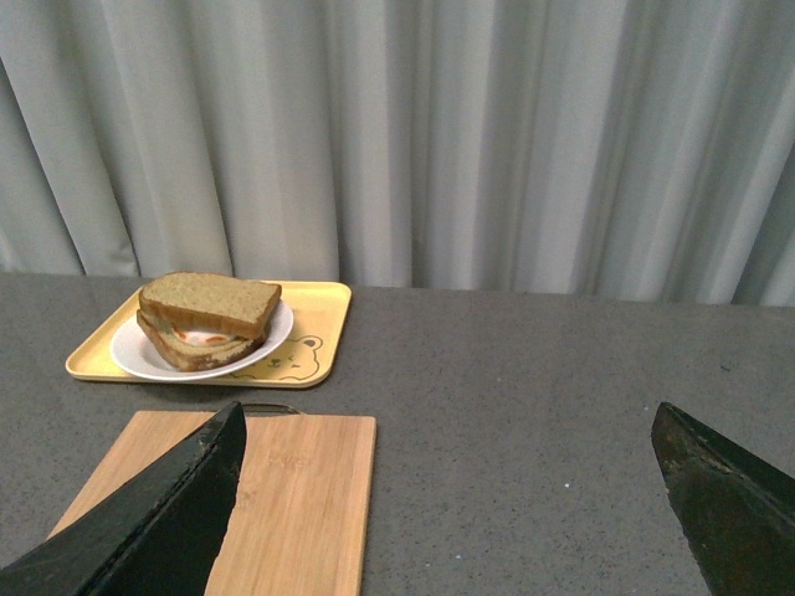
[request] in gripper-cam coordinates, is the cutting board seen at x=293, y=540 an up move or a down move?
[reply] Go down.
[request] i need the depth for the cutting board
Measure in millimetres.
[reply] That's 362 mm.
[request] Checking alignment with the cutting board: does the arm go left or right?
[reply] Left.
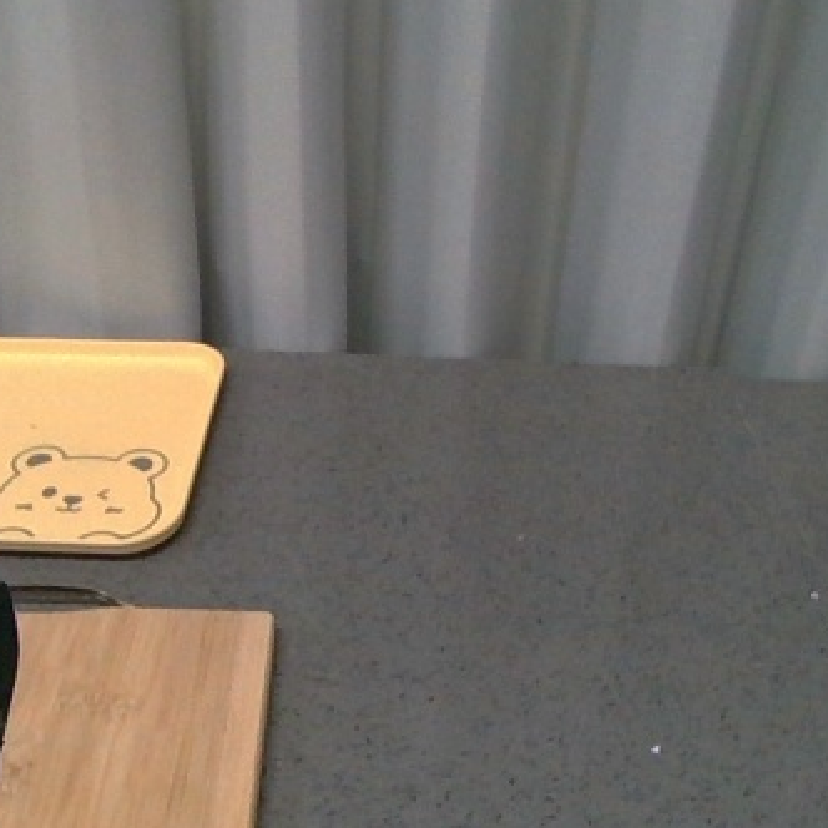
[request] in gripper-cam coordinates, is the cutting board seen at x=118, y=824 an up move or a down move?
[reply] Go down.
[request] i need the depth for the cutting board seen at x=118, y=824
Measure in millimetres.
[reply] That's 377 mm.
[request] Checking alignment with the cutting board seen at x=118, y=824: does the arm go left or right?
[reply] Left.
